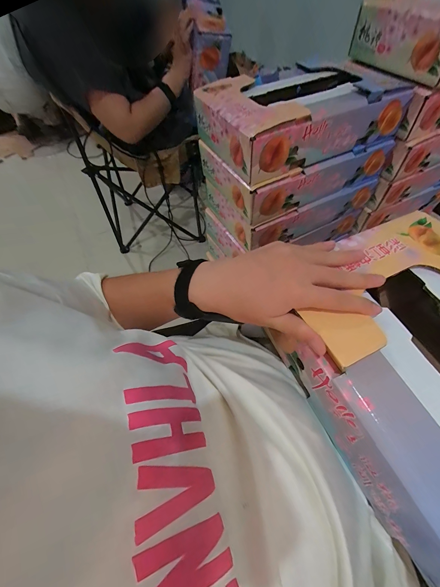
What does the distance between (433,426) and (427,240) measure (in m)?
0.22

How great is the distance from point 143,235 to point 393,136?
105.2 centimetres

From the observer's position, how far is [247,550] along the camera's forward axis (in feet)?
0.59

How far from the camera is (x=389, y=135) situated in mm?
635

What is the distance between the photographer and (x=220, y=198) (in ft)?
2.32

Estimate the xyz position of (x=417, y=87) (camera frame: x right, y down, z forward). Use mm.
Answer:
(428, -446, 575)

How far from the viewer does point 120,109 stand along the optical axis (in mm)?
796

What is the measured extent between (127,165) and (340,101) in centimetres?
82.1

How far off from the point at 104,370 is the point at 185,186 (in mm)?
1416

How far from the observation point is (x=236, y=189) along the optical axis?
1.940 feet

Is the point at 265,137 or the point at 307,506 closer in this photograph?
the point at 307,506

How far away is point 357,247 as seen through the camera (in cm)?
32.3

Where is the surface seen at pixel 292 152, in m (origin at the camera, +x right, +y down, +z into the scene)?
(0.146, -0.283, 0.532)

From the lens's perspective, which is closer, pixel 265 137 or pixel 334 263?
pixel 334 263

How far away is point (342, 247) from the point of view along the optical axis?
1.068ft

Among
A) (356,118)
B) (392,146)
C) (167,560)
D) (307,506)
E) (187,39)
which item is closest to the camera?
(167,560)

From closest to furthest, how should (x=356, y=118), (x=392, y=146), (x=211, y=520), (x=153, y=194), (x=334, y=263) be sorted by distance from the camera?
1. (x=211, y=520)
2. (x=334, y=263)
3. (x=356, y=118)
4. (x=392, y=146)
5. (x=153, y=194)

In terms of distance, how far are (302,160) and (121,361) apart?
54.6 cm

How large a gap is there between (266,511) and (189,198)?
4.801 feet

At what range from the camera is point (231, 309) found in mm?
280

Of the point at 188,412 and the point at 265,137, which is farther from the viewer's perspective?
the point at 265,137

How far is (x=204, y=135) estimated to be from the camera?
0.64 m

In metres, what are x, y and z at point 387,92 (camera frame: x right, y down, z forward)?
(0.349, -0.419, 0.553)
